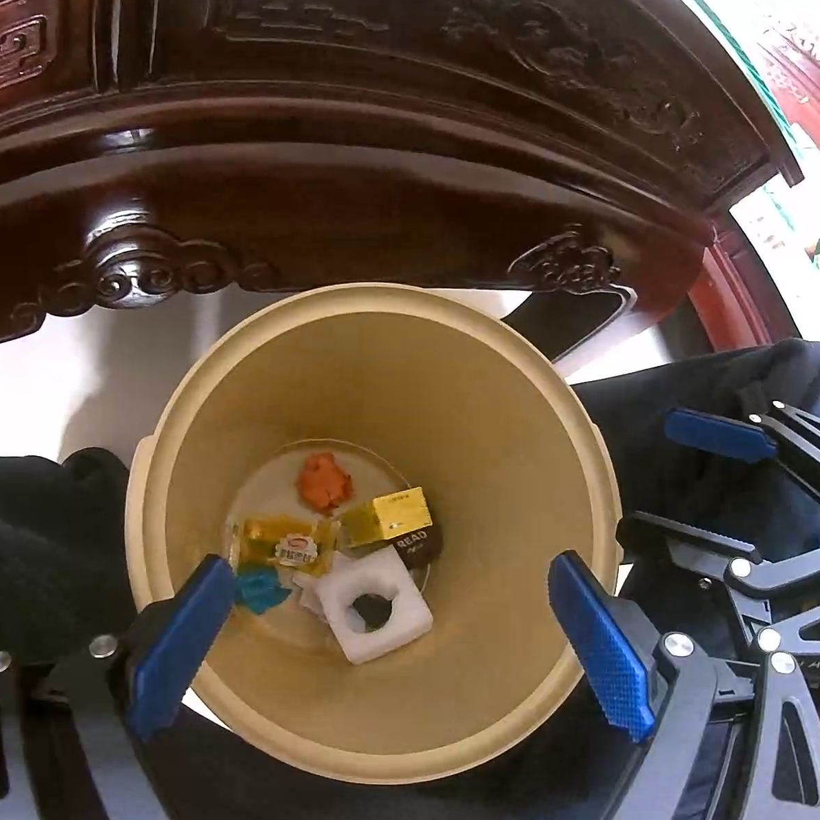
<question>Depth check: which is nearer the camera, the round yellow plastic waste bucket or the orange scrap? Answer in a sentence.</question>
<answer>Between the round yellow plastic waste bucket and the orange scrap, the one that comes first in depth is the round yellow plastic waste bucket.</answer>
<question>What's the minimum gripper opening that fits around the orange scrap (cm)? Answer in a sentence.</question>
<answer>The physical width of the orange scrap comes out to 5.3 cm.</answer>
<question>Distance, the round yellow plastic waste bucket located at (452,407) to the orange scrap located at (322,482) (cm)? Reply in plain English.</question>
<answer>Straight-line distance, the round yellow plastic waste bucket located at (452,407) to the orange scrap located at (322,482): 17.5 cm.</answer>
